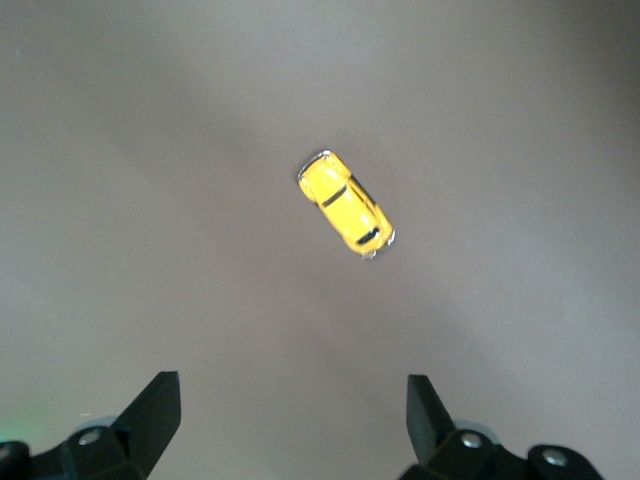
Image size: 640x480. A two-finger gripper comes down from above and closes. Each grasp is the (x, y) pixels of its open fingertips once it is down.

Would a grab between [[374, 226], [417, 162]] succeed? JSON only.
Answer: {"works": false, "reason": "finger_hits_object"}

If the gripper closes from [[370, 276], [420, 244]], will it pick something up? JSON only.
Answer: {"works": false, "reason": "misses"}

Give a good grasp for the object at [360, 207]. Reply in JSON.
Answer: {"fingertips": [[322, 224], [372, 184]]}

